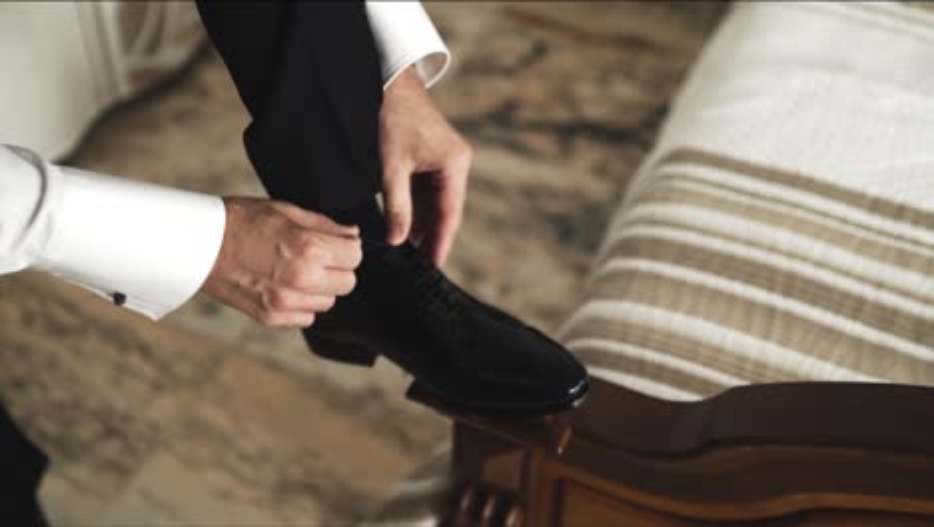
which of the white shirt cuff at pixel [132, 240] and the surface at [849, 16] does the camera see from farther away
The surface at [849, 16].
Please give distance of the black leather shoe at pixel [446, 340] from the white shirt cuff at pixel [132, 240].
0.31 metres.
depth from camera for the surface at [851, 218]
1.78 metres.
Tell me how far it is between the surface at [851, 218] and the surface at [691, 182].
0.17 metres.
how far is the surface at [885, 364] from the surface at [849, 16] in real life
0.48 metres.
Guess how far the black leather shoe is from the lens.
1.66 metres.
